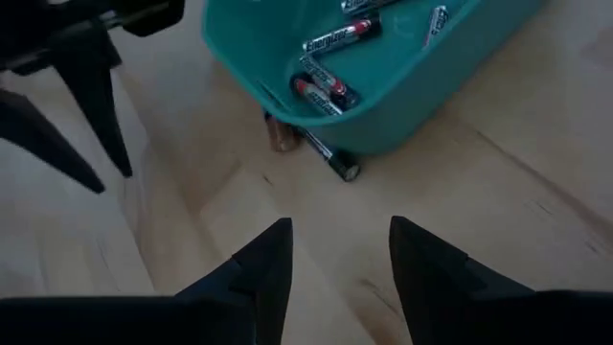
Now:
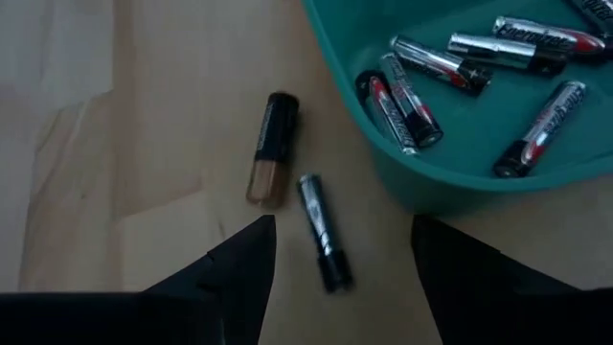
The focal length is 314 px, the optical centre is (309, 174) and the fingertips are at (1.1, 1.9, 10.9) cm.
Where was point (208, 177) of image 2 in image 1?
[240, 156]
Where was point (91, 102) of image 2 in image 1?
[143, 154]
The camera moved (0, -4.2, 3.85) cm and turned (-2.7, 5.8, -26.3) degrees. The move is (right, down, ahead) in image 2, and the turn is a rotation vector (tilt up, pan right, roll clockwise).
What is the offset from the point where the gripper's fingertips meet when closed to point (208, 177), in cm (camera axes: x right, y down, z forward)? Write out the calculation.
Match in image 1: (240, 156)
Lens distortion: small
With the camera's turn undone = (240, 156) rotated by (2.7, -5.8, 26.3) degrees = (226, 104)
Disparity in y = 104 − 177 = -73 px
Pixels from centre = 104 − 174 = -70 px
Depth = (focal length × move down − pixels from centre × move ahead) ÷ disparity = (314 × (-4.2) − (-70) × 3.85) ÷ (-73) = (-1318.8 − (-269.5)) ÷ (-73) = -1049.3 ÷ (-73) = 14.4 cm
Right of the camera = (x − centre x) × depth ÷ focal length = (208 − 309) × 14.4 ÷ 314 = -4.6 cm
Down from the camera = (y − centre y) × depth ÷ focal length = (177 − 174) × 14.4 ÷ 314 = 0.1 cm
From the fingertips = (right, down, depth) − fingertips = (-4.6, 0.1, 14.4) − (1.1, 1.9, 10.9) = (-5.7, -1.8, 3.5) cm
Between the fingers? no
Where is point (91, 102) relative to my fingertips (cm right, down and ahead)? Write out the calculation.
Match in image 1: (143, 154)
Lens distortion: small
With the camera's turn undone = (143, 154) rotated by (2.7, -5.8, 26.3) degrees = (131, 54)
Disparity in y = 54 − 102 = -48 px
Pixels from centre = 54 − 174 = -120 px
Depth = (focal length × move down − pixels from centre × move ahead) ÷ disparity = (314 × (-4.2) − (-120) × 3.85) ÷ (-48) = (-1318.8 − (-462)) ÷ (-48) = -856.8 ÷ (-48) = 17.8 cm
Right of the camera ≈ -12.5 cm
Down from the camera ≈ -4.2 cm
From the fingertips = (right, down, depth) − fingertips = (-12.5, -4.2, 17.8) − (1.1, 1.9, 10.9) = (-13.6, -6.1, 6.9) cm
Between the fingers? no
